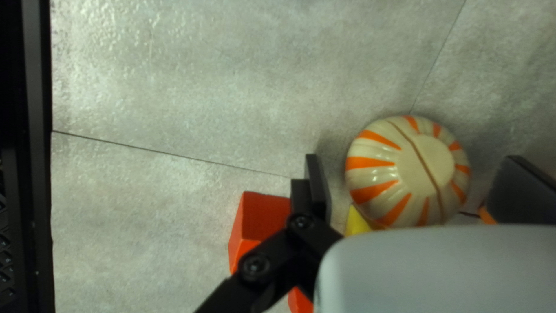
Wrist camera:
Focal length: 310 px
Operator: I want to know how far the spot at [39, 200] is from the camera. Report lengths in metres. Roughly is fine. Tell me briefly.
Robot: In camera coordinates, the spot at [39, 200] has a depth of 0.16 metres.
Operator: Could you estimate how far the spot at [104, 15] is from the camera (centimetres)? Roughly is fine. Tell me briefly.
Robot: The distance between the lens and the spot at [104, 15] is 13 centimetres.
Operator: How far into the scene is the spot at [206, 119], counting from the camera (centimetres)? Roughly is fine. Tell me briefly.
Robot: Seen from the camera, the spot at [206, 119] lies at a depth of 15 centimetres.
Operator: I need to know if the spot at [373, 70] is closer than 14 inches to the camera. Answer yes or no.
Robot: Yes.
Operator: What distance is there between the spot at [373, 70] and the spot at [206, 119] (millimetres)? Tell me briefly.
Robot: The 3D distance between the spot at [373, 70] and the spot at [206, 119] comes to 84 millimetres.
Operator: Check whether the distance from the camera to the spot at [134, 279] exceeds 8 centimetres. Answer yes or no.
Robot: Yes.
